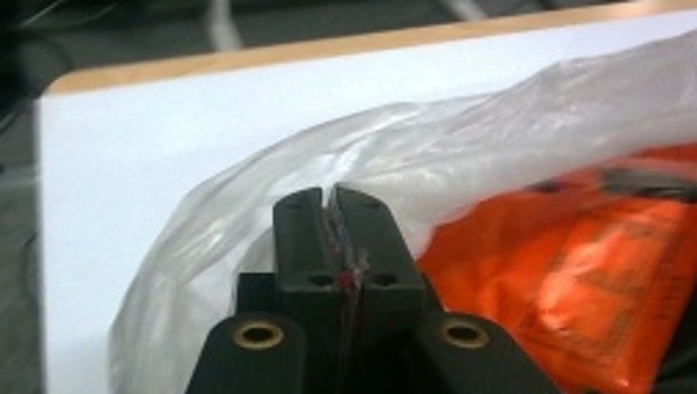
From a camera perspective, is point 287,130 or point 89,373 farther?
point 287,130

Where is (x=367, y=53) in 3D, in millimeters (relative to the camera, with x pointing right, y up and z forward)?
(12, 96, 413)

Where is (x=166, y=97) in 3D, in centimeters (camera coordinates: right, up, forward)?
(-10.9, 5.9, 35.0)

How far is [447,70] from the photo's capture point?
406 mm

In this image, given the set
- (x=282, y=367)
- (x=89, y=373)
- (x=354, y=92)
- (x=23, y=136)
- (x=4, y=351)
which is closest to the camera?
(x=282, y=367)

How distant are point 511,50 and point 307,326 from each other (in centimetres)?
39.0

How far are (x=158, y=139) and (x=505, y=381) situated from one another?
0.939 ft

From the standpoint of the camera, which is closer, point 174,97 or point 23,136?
point 174,97

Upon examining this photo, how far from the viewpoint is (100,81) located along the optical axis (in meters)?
0.392

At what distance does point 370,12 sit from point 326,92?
1.607 m

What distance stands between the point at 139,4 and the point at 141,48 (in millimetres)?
124

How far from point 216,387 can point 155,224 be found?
227mm

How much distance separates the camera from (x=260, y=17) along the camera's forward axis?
1.814 m

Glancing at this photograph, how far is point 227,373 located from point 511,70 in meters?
0.385

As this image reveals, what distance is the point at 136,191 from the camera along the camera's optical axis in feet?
0.948

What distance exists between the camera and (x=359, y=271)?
0.273ft

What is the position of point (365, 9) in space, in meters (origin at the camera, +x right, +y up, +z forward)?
(0.045, 0.581, 1.904)

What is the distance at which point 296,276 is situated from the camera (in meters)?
0.082

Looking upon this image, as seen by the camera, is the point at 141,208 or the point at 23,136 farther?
the point at 23,136

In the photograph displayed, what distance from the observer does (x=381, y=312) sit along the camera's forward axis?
7.9 centimetres

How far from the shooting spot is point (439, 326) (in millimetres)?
77

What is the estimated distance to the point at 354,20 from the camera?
184.8 cm

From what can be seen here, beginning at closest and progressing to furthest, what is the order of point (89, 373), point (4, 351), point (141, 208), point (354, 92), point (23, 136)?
point (89, 373) < point (141, 208) < point (354, 92) < point (4, 351) < point (23, 136)
